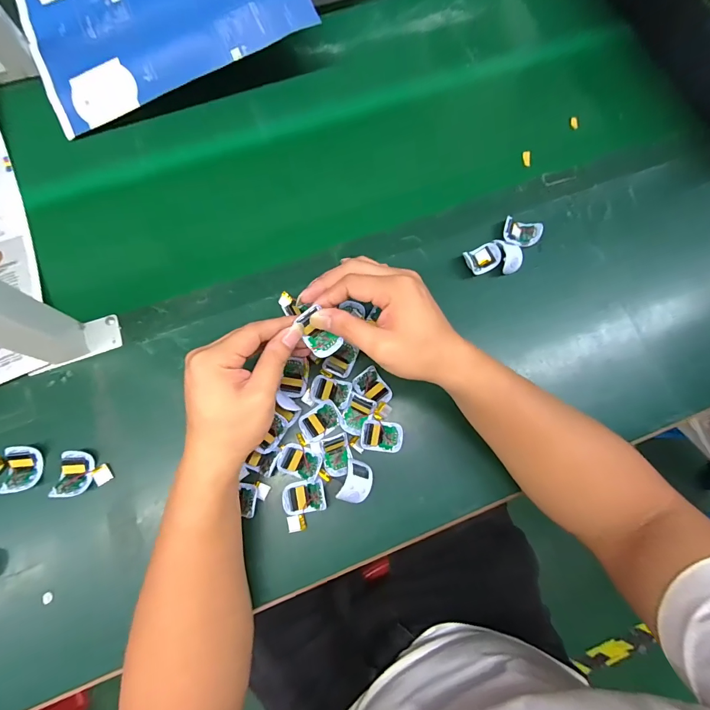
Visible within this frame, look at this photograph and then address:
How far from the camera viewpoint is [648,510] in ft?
1.00

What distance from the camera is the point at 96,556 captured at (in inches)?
14.17

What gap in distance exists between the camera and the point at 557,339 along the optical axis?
1.401 ft

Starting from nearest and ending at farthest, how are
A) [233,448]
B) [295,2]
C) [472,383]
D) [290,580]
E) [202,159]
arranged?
[233,448] → [472,383] → [290,580] → [295,2] → [202,159]

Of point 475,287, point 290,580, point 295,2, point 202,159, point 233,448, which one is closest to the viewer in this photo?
point 233,448

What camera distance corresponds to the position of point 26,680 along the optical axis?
1.127 feet

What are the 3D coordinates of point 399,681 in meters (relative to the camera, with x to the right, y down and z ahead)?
(0.046, 0.334, 0.376)

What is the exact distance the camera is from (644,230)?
467mm

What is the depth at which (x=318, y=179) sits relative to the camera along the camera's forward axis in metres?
0.65

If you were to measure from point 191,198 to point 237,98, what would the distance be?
0.536ft

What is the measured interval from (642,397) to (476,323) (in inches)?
7.99

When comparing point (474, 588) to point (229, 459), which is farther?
point (474, 588)

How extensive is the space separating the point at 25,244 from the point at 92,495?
314 millimetres

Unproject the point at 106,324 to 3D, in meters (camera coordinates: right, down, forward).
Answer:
(-0.274, -0.034, 0.405)

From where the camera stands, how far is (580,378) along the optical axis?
1.374 feet

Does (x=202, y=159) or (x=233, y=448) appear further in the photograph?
(x=202, y=159)

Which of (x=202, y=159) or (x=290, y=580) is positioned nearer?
(x=290, y=580)

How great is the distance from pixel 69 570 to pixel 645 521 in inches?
20.62

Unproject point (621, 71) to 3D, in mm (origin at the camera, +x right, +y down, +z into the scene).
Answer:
(435, -463, 598)

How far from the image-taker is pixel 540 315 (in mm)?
437

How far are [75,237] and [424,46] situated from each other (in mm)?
639

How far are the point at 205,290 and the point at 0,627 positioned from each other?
373 millimetres

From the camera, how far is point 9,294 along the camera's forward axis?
30.6 centimetres
